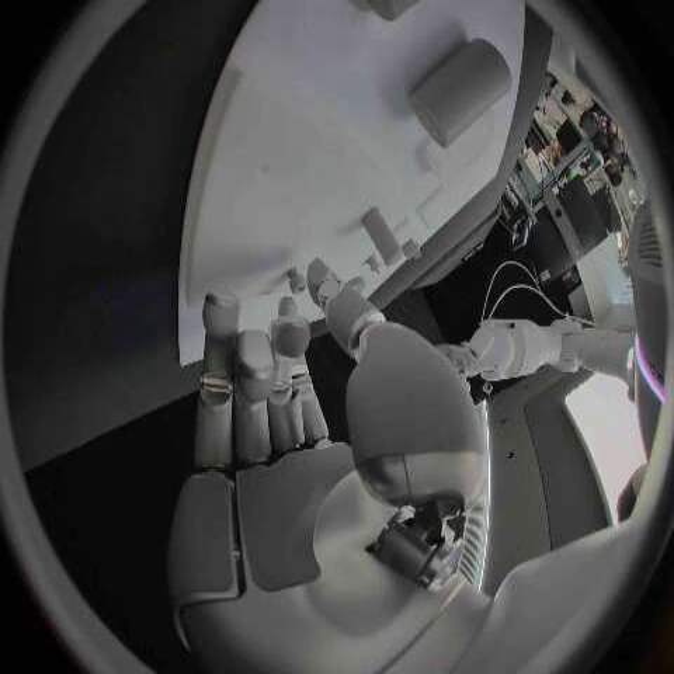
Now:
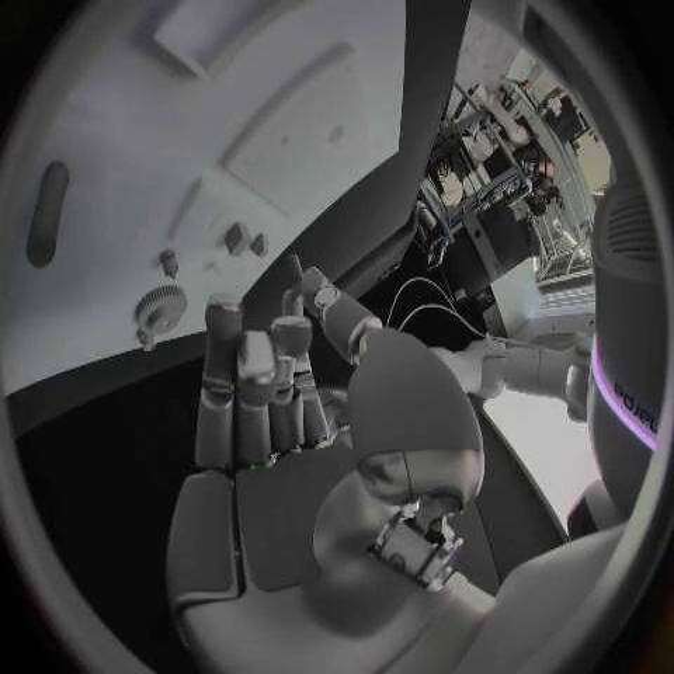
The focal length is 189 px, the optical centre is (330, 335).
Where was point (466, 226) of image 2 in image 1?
[547, 205]
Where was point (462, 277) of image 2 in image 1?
[546, 258]
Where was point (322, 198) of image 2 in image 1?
[448, 214]
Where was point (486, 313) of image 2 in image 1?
[572, 295]
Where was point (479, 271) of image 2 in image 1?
[561, 251]
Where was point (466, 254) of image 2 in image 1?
[549, 234]
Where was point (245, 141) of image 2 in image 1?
[431, 197]
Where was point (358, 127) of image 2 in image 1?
[478, 174]
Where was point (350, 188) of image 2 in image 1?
[464, 204]
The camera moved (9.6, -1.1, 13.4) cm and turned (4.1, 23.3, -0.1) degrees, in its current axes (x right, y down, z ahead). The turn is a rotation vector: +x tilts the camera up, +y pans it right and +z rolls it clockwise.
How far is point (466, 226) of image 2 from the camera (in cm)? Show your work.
In image 1: (547, 205)
Lens distortion: too large to triangulate
Depth ≈ 87.9 cm
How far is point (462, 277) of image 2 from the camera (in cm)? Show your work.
In image 1: (546, 258)
Lens distortion: too large to triangulate
Depth ≈ 98.3 cm
